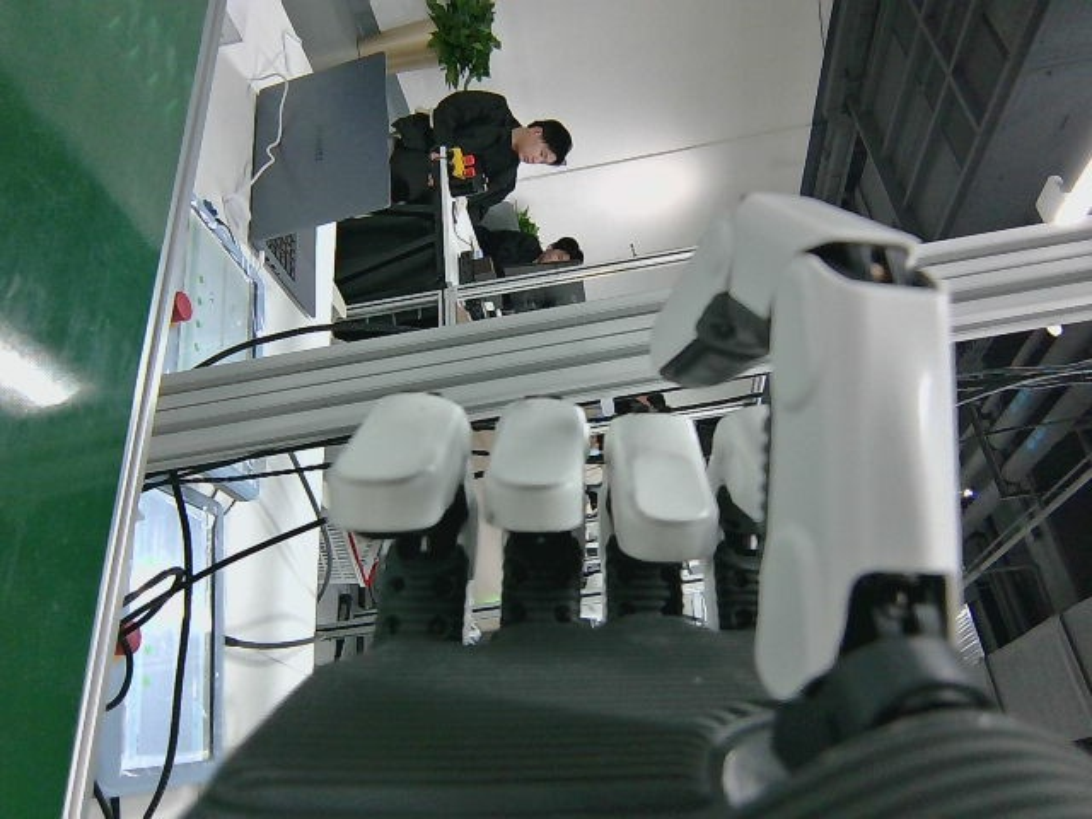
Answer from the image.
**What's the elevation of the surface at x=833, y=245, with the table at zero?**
23.9 centimeters.

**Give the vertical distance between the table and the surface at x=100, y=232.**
0.0 centimeters.

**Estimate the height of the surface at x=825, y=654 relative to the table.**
22.7 centimeters.

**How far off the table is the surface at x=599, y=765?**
19.7 centimeters.

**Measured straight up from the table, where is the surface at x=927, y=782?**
23.0 centimeters.

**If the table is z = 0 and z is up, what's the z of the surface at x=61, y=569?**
0.0 centimeters.

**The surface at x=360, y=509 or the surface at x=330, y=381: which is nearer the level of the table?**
The surface at x=330, y=381.

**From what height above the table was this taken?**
20.1 centimeters.

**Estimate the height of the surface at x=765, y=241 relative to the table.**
23.2 centimeters.

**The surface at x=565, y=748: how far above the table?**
19.3 centimeters.

